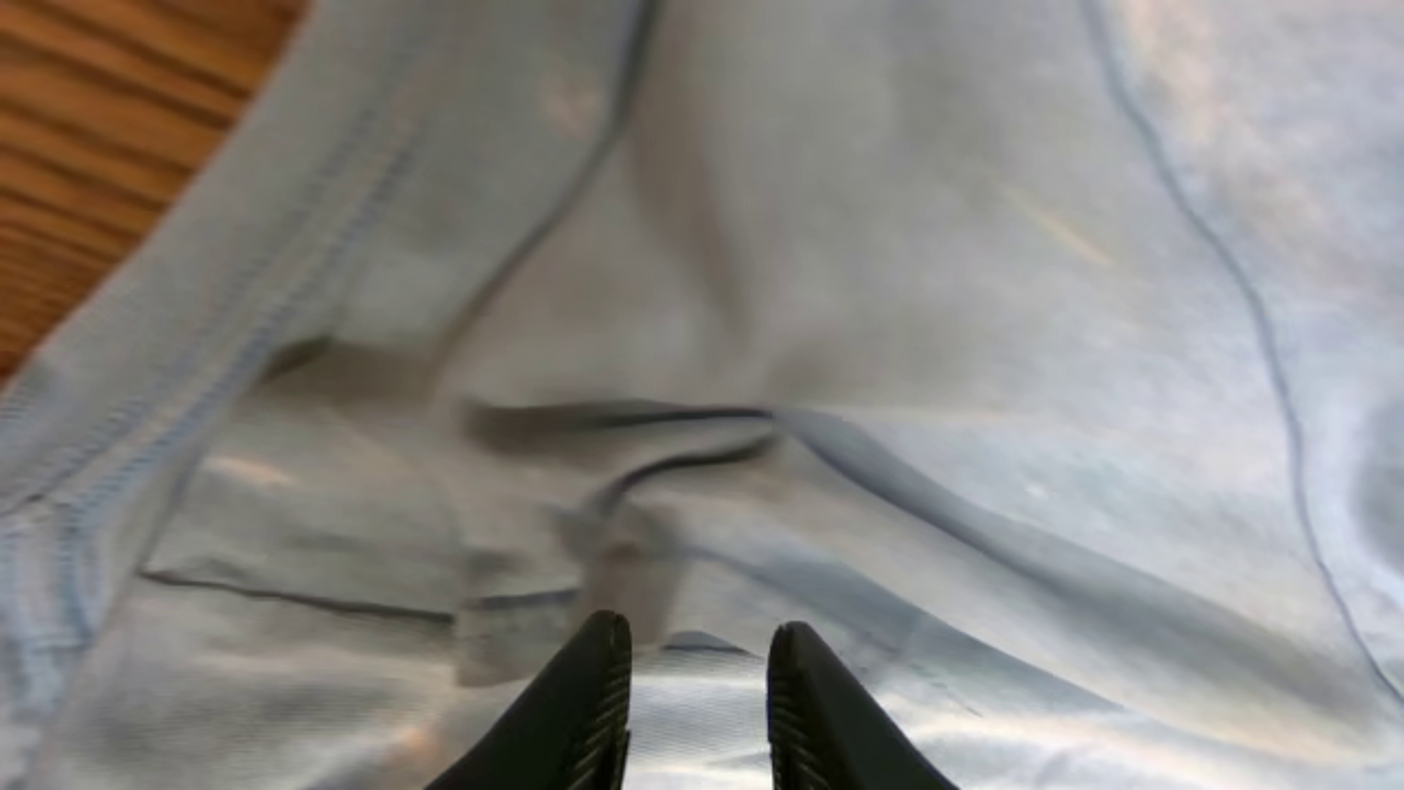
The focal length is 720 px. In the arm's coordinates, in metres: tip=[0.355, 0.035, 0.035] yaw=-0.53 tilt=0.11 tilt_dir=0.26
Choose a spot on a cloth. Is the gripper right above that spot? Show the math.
Cloth: at (729, 317)
Spot straight below the gripper: (684, 511)
Gap right in the image ≈ 0.008 m
Gap up in the image ≈ 0.036 m
Image right, in the arm's axes = (cos(yaw), sin(yaw)) = (cos(-0.53), sin(-0.53)) = (0.863, -0.506)
Image up, in the arm's axes = (-sin(yaw), cos(yaw)) = (0.506, 0.863)
Move = gap right × image right + gap up × image up = 0.008 × (0.863, -0.506) + 0.036 × (0.506, 0.863) = (0.025, 0.027) m
Goal = tip + move = (0.355, 0.035) + (0.025, 0.027) = (0.380, 0.062) m
Length of the move = √(0.025² + 0.027²) = 0.037 m
Lined up (within 0.02 m)? 0.037 ≥ 0.02, so no
